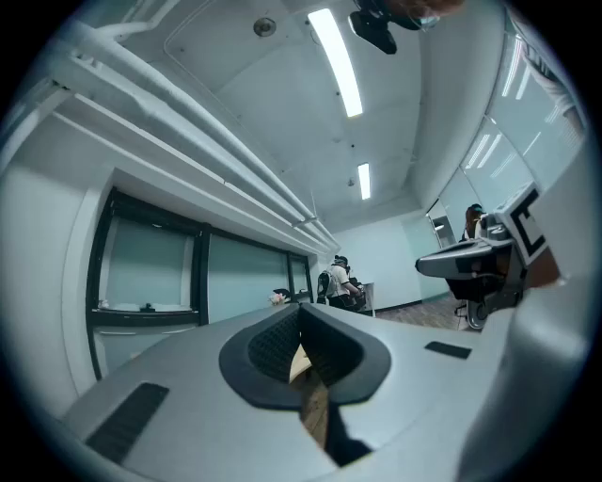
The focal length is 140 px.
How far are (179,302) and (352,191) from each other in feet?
13.37

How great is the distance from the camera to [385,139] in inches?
85.08

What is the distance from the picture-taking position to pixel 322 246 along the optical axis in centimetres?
366.9

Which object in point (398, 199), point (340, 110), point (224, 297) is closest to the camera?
point (224, 297)

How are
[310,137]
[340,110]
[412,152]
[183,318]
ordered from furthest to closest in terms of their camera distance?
[412,152] > [310,137] > [340,110] > [183,318]

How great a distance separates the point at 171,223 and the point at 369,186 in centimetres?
328.2

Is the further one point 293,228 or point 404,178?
point 404,178

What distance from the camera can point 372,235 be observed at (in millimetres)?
3947

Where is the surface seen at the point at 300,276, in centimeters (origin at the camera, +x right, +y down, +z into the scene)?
(2.2, 84.8, 307.9)

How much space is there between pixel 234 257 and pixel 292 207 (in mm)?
985

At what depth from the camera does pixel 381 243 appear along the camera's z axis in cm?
375.5

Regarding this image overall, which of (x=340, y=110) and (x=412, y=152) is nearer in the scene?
(x=340, y=110)

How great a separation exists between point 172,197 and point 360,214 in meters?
4.55

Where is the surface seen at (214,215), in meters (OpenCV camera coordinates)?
(-0.779, -0.213, 1.186)

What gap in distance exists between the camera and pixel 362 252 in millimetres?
3926

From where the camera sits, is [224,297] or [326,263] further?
[326,263]

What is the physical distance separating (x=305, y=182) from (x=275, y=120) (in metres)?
1.52

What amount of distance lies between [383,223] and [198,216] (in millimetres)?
4418

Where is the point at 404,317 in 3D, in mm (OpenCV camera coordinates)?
(2276, 1722, 2408)

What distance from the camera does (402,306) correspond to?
3010mm

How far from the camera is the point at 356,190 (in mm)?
3604

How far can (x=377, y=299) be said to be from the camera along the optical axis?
3348mm

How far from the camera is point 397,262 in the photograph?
3400 millimetres
